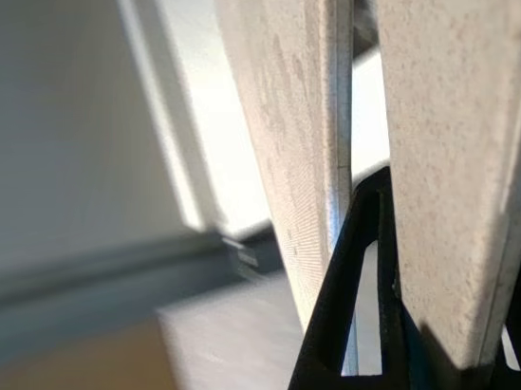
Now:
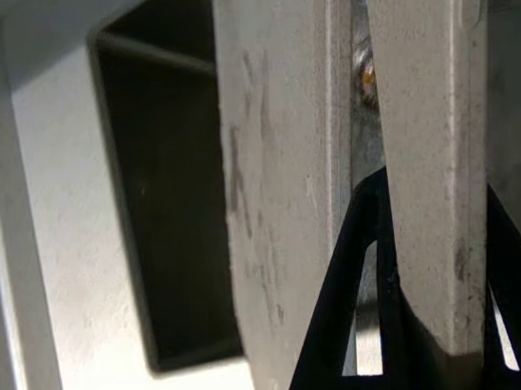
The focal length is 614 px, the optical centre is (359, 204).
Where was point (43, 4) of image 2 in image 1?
out of view
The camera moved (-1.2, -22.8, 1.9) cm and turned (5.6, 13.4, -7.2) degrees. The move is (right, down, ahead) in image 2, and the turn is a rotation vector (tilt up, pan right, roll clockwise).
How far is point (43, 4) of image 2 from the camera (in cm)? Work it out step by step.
Match in image 1: out of view, so can't triangulate
Depth ≈ 78.8 cm
